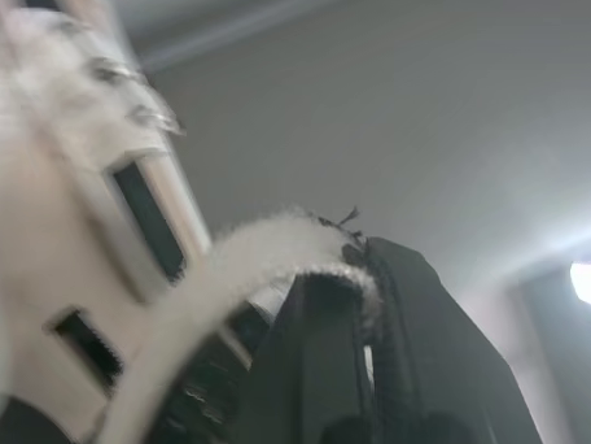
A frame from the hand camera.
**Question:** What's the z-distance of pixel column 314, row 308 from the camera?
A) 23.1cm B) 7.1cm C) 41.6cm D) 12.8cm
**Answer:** B

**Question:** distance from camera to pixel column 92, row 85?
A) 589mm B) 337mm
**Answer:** B

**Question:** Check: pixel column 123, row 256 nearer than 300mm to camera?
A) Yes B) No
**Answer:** B

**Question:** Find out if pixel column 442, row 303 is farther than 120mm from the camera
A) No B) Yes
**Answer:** A

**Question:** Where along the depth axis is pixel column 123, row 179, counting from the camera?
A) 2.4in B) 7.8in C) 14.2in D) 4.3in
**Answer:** C

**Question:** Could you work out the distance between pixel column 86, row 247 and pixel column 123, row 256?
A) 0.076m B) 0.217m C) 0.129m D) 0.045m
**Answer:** D

